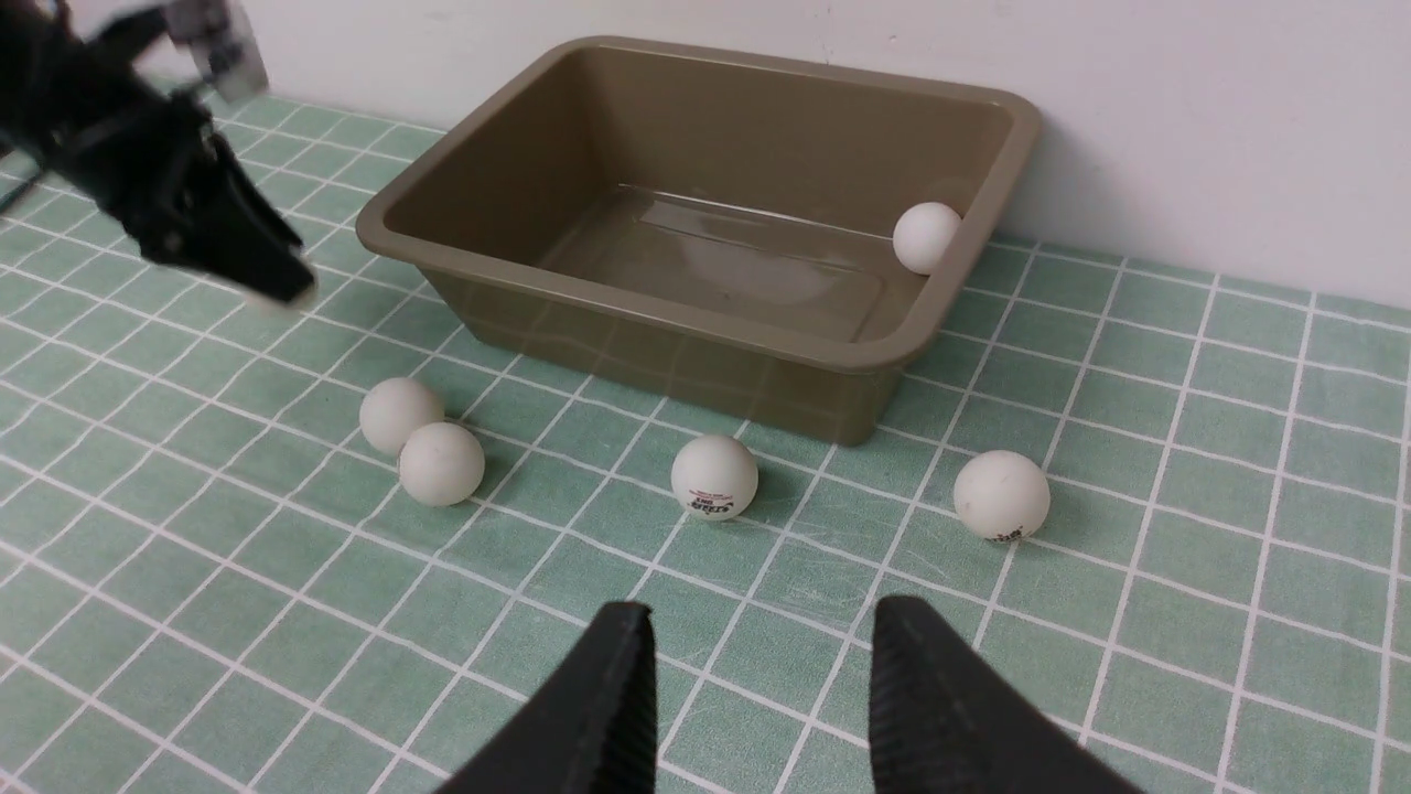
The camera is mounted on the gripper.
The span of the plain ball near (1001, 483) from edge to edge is 40 mm.
